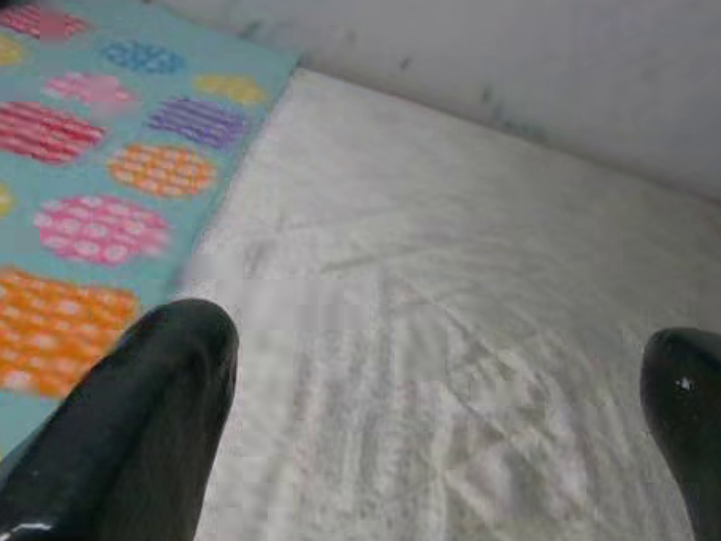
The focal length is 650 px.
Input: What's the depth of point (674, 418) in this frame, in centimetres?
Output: Roughly 8.9 centimetres.
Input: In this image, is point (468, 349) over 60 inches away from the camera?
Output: No.
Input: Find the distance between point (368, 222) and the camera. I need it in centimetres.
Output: Roughly 85.8 centimetres.
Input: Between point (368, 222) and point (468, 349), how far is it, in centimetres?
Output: Roughly 24.8 centimetres.
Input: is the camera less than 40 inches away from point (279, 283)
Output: Yes.
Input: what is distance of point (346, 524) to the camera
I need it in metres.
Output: Roughly 0.469 metres.
